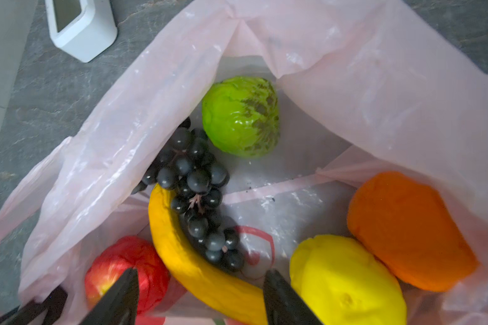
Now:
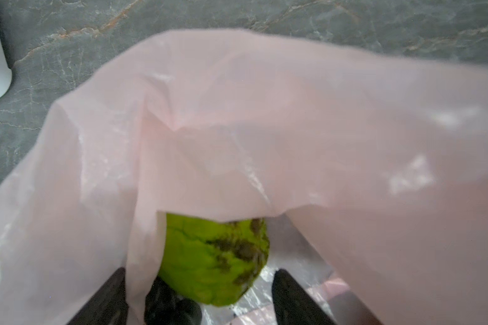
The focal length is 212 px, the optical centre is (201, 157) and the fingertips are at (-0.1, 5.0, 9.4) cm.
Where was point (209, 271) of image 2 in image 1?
[239, 117]
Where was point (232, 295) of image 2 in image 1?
[251, 137]
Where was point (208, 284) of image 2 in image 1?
[237, 128]
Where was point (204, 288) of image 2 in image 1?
[234, 131]
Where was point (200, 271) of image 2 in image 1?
[233, 121]
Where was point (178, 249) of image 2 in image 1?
[221, 103]
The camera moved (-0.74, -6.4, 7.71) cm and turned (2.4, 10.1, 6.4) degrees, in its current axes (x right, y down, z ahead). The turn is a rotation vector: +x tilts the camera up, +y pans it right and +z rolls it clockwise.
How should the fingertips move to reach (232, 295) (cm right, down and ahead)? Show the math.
In image 1: (251, 137)
Lens distortion: small
Corrected for the turn = (251, 137) rotated by (-2.4, -10.1, -6.4) degrees = (211, 143)
Disparity in y = 143 − 295 = -152 px
Pixels from centre = 143 − 157 = -14 px
Depth = (focal length × move down − pixels from centre × move ahead) ÷ disparity = (212 × (-6.4) − (-14) × 7.71) ÷ (-152) = (-1356.8 − (-107.94)) ÷ (-152) = -1248.86 ÷ (-152) = 8.2 cm
Right of the camera ≈ 1.2 cm
Down from the camera ≈ 5.0 cm
Offset = (right, down, depth) − fingertips = (1.2, 5.0, 8.2) − (-0.1, 5.0, 9.4) = (1.3, 0.0, -1.2) cm
Is that point where the fingertips would close? yes
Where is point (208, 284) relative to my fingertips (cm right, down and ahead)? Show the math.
In image 1: (237, 128)
Lens distortion: small
Corrected for the turn = (237, 128) rotated by (-2.4, -10.1, -6.4) degrees = (196, 136)
Disparity in y = 136 − 284 = -148 px
Pixels from centre = 136 − 157 = -21 px
Depth = (focal length × move down − pixels from centre × move ahead) ÷ disparity = (212 × (-6.4) − (-21) × 7.71) ÷ (-148) = (-1356.8 − (-161.91)) ÷ (-148) = -1194.89 ÷ (-148) = 8.1 cm
Right of the camera ≈ 0.3 cm
Down from the camera ≈ 4.6 cm
Offset = (right, down, depth) − fingertips = (0.3, 4.6, 8.1) − (-0.1, 5.0, 9.4) = (0.4, -0.4, -1.3) cm
Is that point where the fingertips would close? maybe
